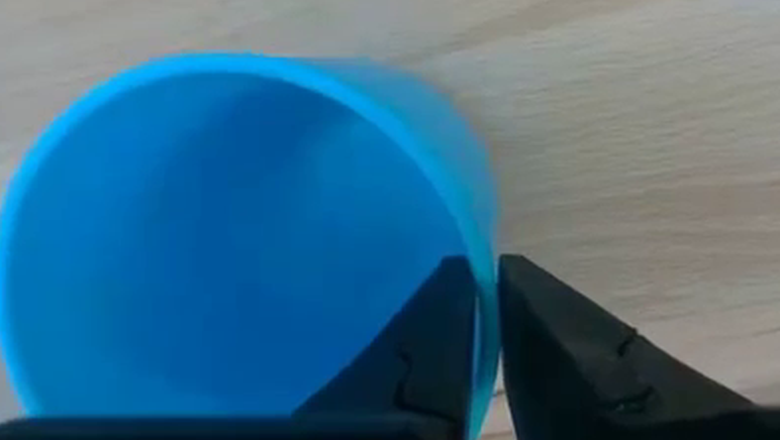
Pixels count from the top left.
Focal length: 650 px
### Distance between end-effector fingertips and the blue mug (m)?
0.072

